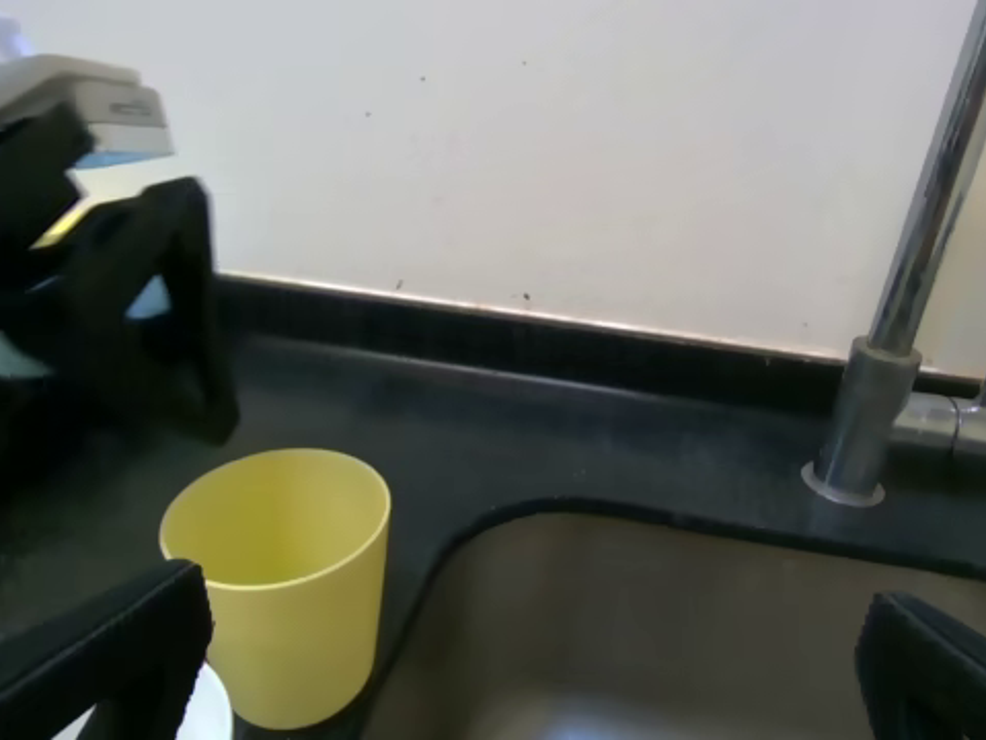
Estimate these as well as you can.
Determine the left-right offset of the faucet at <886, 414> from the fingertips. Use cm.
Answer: 19.9 centimeters right.
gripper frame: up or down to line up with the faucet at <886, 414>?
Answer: Down.
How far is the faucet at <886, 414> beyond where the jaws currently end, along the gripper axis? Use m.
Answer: Approx. 0.264 meters.
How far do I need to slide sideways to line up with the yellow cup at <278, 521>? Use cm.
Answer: 10.8 centimeters left.
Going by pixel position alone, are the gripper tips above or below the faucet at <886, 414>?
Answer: Below.
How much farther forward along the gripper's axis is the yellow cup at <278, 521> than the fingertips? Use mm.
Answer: Approx. 143 millimeters.
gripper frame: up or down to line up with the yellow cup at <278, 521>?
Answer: Down.
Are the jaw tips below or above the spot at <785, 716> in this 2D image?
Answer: Above.
